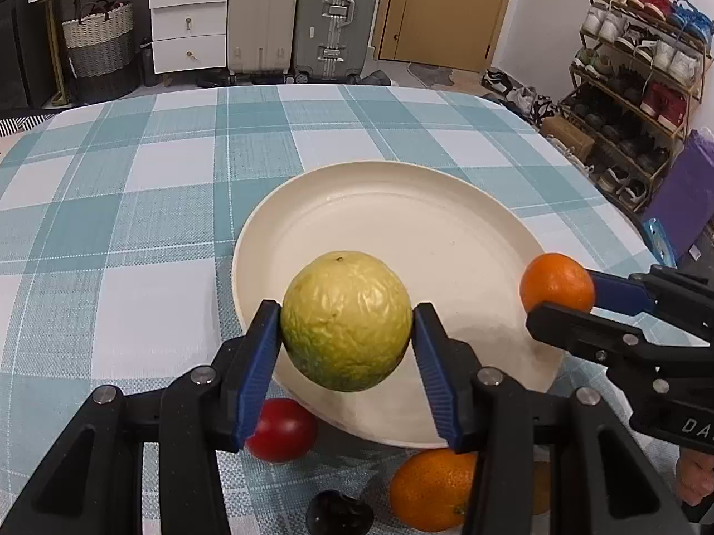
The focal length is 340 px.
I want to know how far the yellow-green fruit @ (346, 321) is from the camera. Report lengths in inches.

3.9in.

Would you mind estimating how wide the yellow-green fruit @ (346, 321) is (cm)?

4.3cm.

